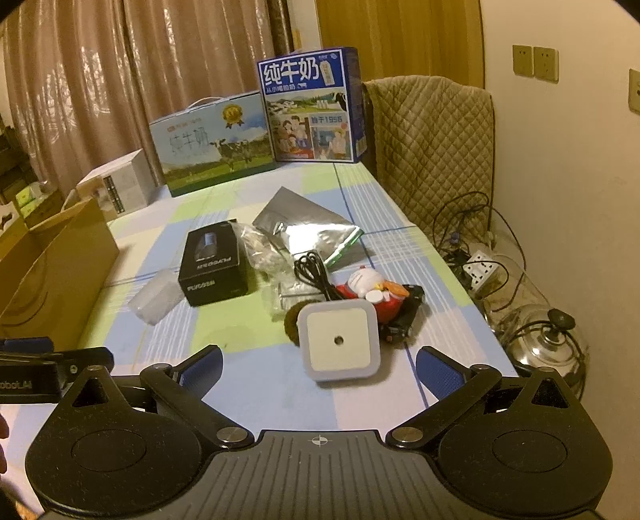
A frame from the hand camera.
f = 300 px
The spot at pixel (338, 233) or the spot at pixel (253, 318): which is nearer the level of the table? spot at pixel (253, 318)
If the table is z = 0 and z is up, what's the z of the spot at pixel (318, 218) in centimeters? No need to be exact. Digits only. 4
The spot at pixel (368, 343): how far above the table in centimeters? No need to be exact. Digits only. 4
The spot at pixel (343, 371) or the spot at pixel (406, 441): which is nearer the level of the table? spot at pixel (343, 371)
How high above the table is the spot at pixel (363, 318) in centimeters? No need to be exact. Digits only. 5
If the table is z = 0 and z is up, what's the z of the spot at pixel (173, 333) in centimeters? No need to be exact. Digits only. 0
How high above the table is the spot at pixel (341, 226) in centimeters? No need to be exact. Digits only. 4
